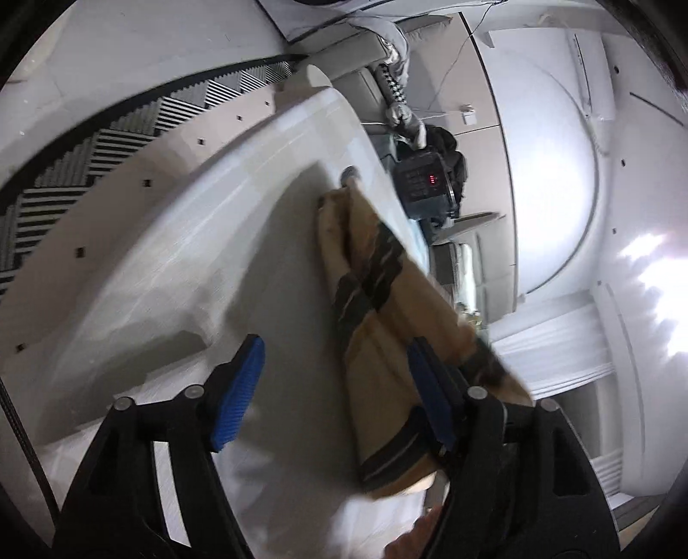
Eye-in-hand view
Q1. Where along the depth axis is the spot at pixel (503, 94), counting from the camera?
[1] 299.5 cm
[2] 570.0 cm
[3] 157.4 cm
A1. 3

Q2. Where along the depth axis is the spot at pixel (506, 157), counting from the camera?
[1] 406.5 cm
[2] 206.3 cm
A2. 2

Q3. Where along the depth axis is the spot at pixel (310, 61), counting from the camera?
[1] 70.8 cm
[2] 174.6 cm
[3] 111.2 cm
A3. 3

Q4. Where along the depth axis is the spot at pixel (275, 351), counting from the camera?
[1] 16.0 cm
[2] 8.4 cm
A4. 1

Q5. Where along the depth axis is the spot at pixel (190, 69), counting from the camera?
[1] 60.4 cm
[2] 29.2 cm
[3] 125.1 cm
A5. 1

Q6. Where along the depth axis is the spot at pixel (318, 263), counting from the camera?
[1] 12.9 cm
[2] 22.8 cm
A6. 2

